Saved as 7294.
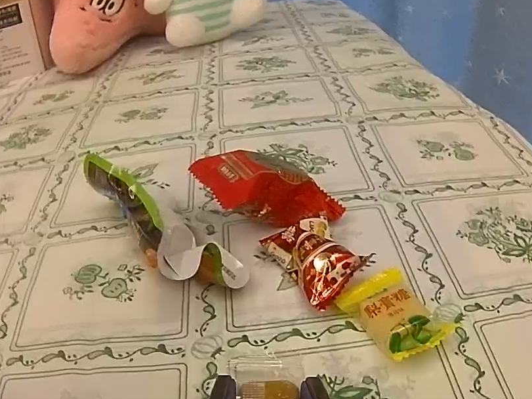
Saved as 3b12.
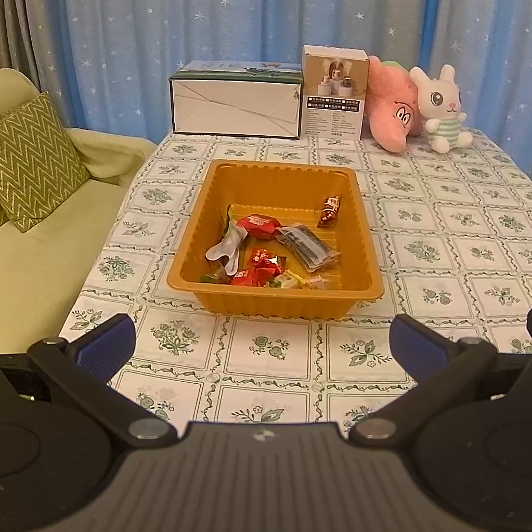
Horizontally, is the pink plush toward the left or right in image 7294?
left

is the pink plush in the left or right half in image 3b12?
right

